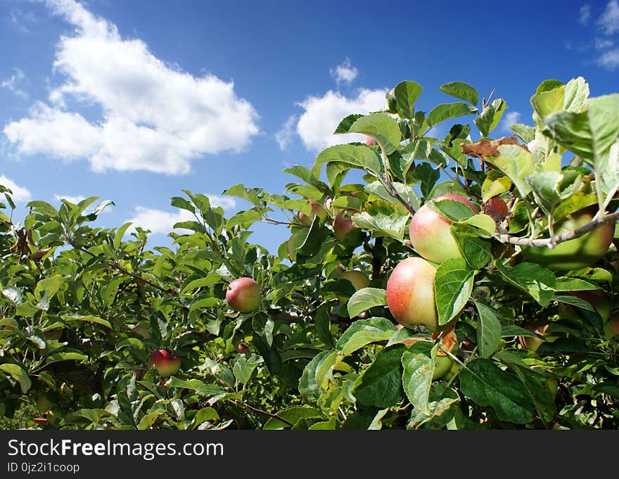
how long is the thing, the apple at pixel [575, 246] 3.1in.
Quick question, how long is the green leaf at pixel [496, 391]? 3.1in.
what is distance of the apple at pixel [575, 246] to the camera 20.4in.
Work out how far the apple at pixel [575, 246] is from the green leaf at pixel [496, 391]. 6.3in.
